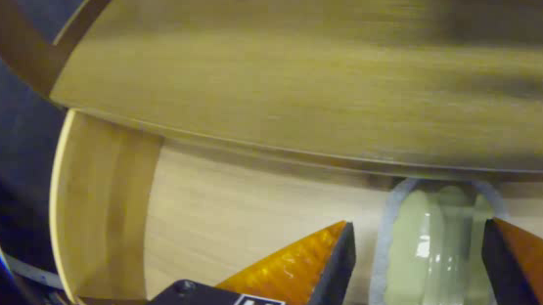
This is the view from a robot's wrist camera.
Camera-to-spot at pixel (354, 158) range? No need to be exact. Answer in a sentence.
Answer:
It's 0.08 m away.
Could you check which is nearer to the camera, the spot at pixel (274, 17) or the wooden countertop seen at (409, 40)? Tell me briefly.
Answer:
The wooden countertop seen at (409, 40), I think.
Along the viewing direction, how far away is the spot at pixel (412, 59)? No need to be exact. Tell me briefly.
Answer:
Around 0.08 m.
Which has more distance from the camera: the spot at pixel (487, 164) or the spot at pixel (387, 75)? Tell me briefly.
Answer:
The spot at pixel (387, 75), I'd say.
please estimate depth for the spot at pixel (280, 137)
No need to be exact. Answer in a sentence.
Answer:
The spot at pixel (280, 137) sits about 0.09 m away.
